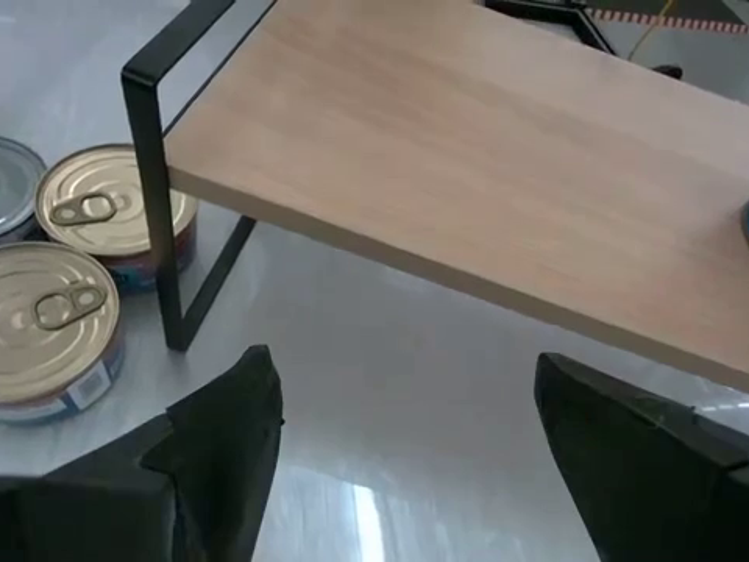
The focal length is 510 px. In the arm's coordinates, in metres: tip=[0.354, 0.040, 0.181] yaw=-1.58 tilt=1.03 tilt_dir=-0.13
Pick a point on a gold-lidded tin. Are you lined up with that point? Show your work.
Gold-lidded tin: pixel (14, 344)
Spot straight below the gripper: (318, 542)
Error right in the picture ≈ -0.152 m
Error up in the picture ≈ 0.068 m
Picture right, in the arm's axes = (cos(yaw), sin(yaw)) = (cos(-1.58), sin(-1.58)) = (-0.009, -1.000)
Picture up, in the arm's axes = (-sin(yaw), cos(yaw)) = (1.000, -0.009)
Move = error right × picture right + error up × picture up = -0.152 × (-0.009, -1.000) + 0.068 × (1.000, -0.009) = (0.069, 0.151) m
New position = tip + move = (0.354, 0.040) + (0.069, 0.151) = (0.423, 0.191) m
Distance to move = √(0.069² + 0.151²) = 0.166 m
Lined up (within 0.02 m)? 0.166 ≥ 0.02, so no
